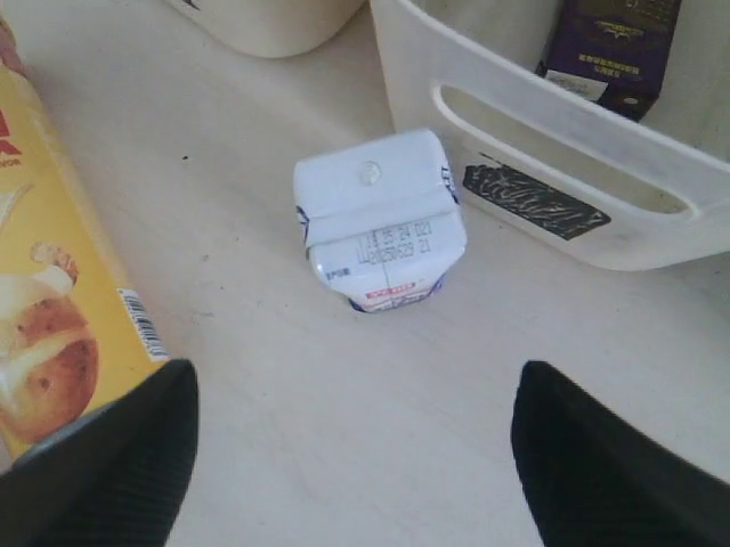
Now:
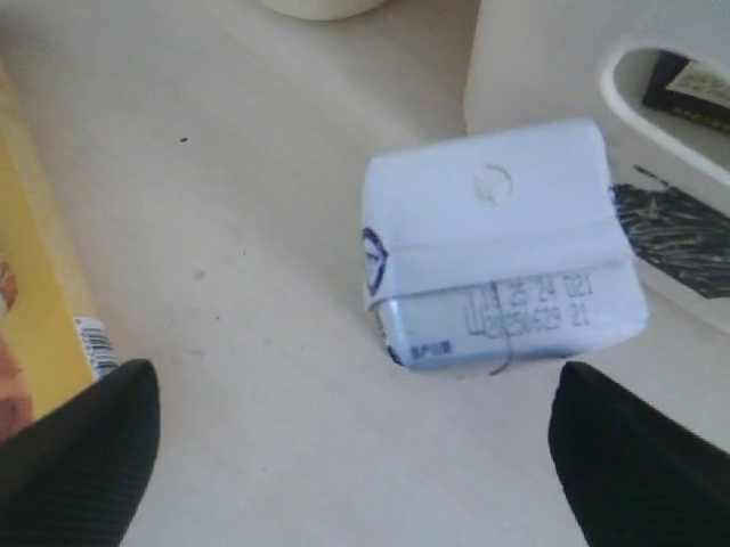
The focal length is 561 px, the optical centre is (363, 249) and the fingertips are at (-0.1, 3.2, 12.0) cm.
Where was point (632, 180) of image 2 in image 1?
[483, 162]
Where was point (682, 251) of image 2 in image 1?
[534, 207]
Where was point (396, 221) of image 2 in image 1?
[312, 200]
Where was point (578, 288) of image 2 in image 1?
[423, 230]
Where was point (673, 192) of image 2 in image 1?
[505, 167]
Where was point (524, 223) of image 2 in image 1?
[389, 194]
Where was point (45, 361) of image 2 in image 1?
[101, 317]
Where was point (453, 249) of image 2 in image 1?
[348, 213]
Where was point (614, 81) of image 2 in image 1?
[446, 102]
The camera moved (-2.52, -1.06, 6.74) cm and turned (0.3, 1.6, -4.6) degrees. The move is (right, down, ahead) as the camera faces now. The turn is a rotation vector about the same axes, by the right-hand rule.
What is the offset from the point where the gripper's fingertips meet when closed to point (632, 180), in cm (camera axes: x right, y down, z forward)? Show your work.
Same point in image 1: (483, 162)
Lens distortion: small
With the camera's turn undone = (483, 162) rotated by (-0.3, -1.6, 4.6) degrees = (473, 175)
Shift in x = 473 - 632 = -159 px
Pixels from centre = 473 - 363 = 110 px
Depth = (focal length * move right - pixels from centre * move ahead) / shift = (561 * (-2.52) - 110 * 6.74) / (-159) = (-1413.72 - 741.4) / (-159) = -2155.12 / (-159) = 13.6 cm
Right of the camera = (x - centre x) * depth / focal length = (632 - 363) * 13.6 / 561 = 6.5 cm
Down from the camera = (y - centre y) * depth / focal length = (180 - 249) * 13.6 / 561 = -1.7 cm
From the fingertips = (right, down, depth) - fingertips = (6.5, -1.7, 13.6) - (-0.1, 3.2, 12.0) = (6.6, -4.9, 1.6) cm
Would closing now pinch that exact spot? no
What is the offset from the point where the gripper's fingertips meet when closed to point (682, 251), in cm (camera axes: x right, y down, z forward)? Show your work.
Same point in image 1: (534, 207)
Lens distortion: small
With the camera's turn undone = (534, 207) rotated by (-0.3, -1.6, 4.6) degrees = (520, 223)
Shift in x = 520 - 682 = -162 px
Pixels from centre = 520 - 363 = 157 px
Depth = (focal length * move right - pixels from centre * move ahead) / shift = (561 * (-2.52) - 157 * 6.74) / (-162) = (-1413.72 - 1058.18) / (-162) = -2471.9 / (-162) = 15.3 cm
Right of the camera ~ 8.6 cm
Down from the camera ~ 0.1 cm
From the fingertips = (right, down, depth) - fingertips = (8.6, 0.1, 15.3) - (-0.1, 3.2, 12.0) = (8.7, -3.1, 3.3) cm
Would closing now pinch that exact spot? no
